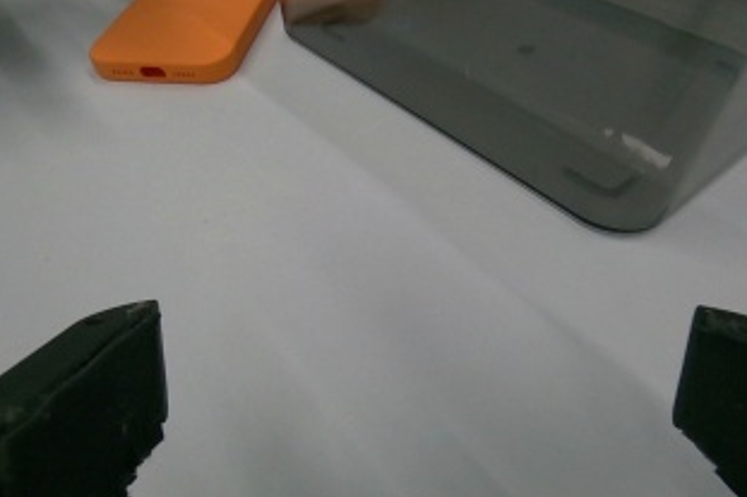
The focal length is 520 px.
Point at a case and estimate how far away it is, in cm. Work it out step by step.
Pixel: (183, 32)
Edge pixels: (99, 37), (255, 37)
Apparent span = 255 − 99 = 156 px
Actual span ≈ 8.1 cm
Distance = focal length × actual span ÷ apparent span = 520 × 8.1 ÷ 156 = 27.0 cm
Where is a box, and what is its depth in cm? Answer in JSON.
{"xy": [580, 75], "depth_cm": 24.9}
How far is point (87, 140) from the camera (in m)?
0.231
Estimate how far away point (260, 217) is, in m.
0.196
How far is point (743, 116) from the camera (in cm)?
22.5
